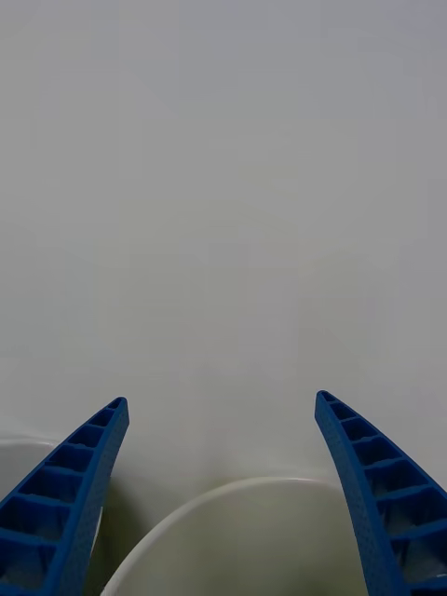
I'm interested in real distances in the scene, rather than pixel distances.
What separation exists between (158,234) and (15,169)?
138 mm

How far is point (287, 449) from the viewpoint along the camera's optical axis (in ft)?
0.925

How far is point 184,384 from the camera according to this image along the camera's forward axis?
290mm

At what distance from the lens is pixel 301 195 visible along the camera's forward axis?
26.1 centimetres

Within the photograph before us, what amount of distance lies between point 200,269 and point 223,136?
0.324 feet

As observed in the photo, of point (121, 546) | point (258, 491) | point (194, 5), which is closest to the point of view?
point (258, 491)

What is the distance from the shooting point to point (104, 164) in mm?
283

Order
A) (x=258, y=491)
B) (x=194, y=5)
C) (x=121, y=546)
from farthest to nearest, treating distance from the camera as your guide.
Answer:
(x=121, y=546)
(x=194, y=5)
(x=258, y=491)

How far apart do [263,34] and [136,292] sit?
0.208m

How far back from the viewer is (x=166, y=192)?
0.274 meters

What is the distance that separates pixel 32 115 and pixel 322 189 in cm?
23.8

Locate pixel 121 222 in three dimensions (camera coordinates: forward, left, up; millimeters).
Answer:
(283, 78, 59)

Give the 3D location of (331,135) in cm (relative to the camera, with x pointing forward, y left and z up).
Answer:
(25.4, -7.6, 11.4)

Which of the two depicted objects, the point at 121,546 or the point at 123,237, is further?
the point at 121,546

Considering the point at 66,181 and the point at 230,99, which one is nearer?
the point at 230,99

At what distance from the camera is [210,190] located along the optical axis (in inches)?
10.64

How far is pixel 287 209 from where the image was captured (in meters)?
0.264

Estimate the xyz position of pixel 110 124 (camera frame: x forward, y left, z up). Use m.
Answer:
(0.281, 0.086, 0.135)

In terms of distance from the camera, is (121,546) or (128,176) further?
(121,546)

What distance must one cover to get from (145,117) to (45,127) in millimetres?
86

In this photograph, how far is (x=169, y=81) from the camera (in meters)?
0.269

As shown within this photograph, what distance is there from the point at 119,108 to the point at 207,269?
5.57 inches

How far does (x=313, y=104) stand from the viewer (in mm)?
254
